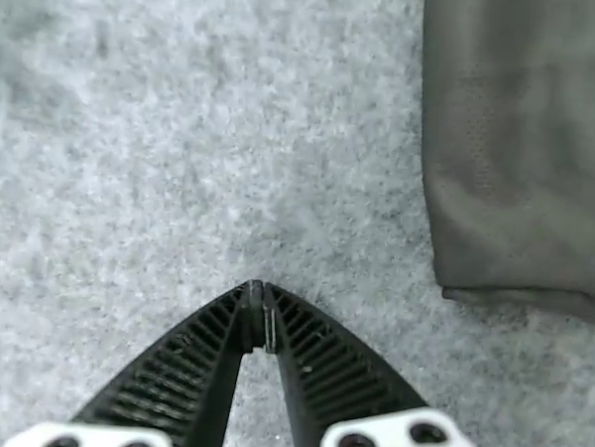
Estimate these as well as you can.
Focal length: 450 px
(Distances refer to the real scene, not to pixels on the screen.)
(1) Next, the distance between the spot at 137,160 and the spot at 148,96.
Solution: about 1.8 centimetres
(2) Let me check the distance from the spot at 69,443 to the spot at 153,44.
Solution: about 10.1 centimetres
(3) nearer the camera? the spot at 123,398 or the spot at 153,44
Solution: the spot at 123,398
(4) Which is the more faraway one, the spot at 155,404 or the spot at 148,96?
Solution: the spot at 148,96
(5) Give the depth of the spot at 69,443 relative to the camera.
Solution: about 7.1 centimetres
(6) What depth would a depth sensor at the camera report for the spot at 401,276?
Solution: about 13.5 centimetres
